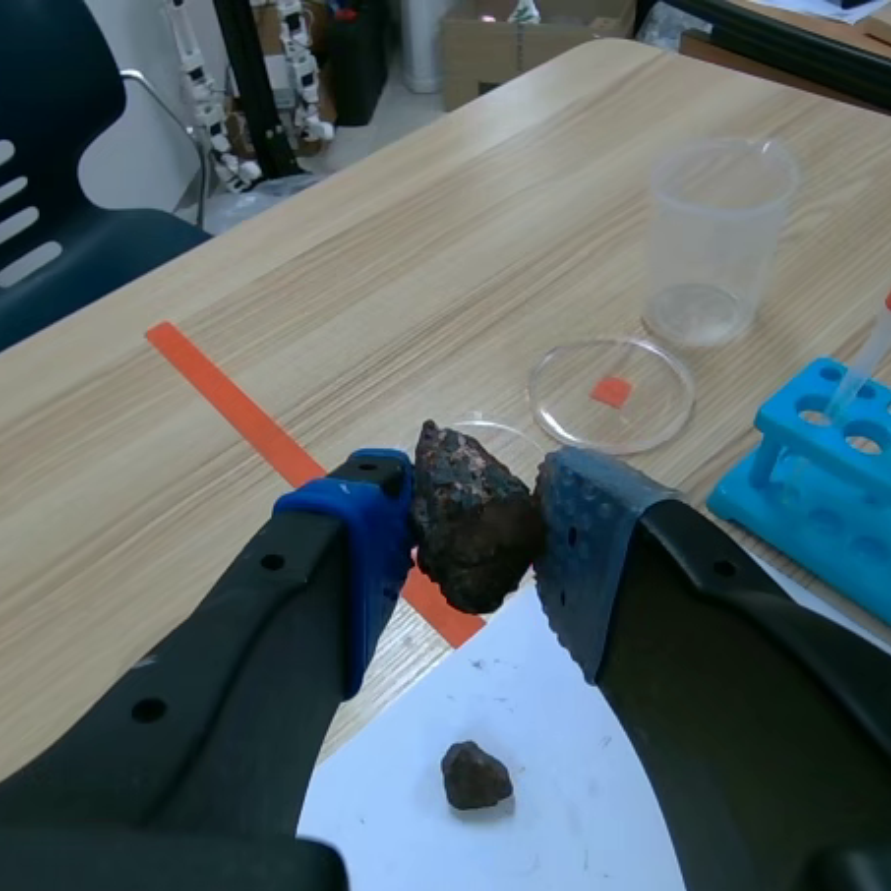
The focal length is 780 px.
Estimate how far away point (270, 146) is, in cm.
193.9
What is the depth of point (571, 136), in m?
0.627
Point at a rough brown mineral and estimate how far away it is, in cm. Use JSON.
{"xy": [475, 512], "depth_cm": 13.5}
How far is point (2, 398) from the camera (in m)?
0.507
